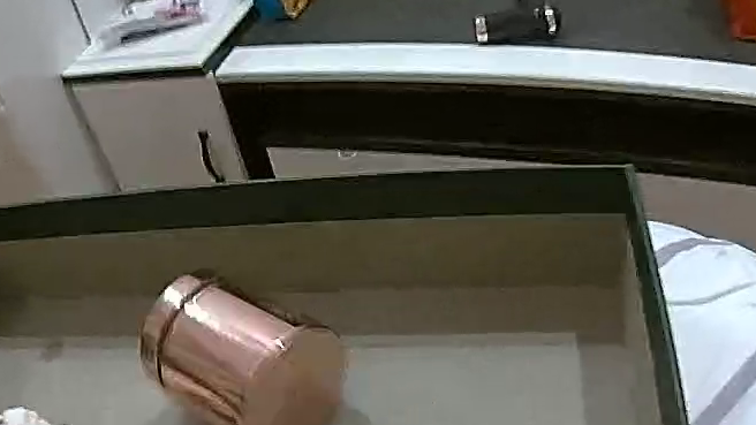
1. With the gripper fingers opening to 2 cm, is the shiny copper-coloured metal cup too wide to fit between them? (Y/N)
Y
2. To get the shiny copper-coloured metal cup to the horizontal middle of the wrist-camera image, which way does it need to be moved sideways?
right
